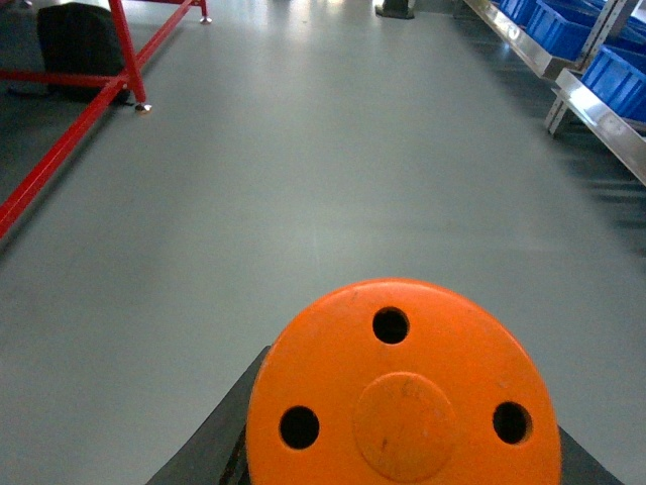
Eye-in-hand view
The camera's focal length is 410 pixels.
From the lens, the orange cap at (404, 395) is about 0.067 m away.
From the viewpoint of this photo, point (459, 421) is 0.066 m away.
From the lens, point (569, 101) is about 1.849 m away.
Point (398, 319) has a depth from the camera of 0.070 m.
The Euclidean distance from point (558, 82) to the orange cap at (404, 395) measures 2.317 m.
From the camera, point (558, 82) is more distant than point (313, 387) by 1.859 m.
The estimated depth of point (474, 449) from the camera is 0.066 m.
From point (459, 421) to point (313, 387) it is 0.025 m.
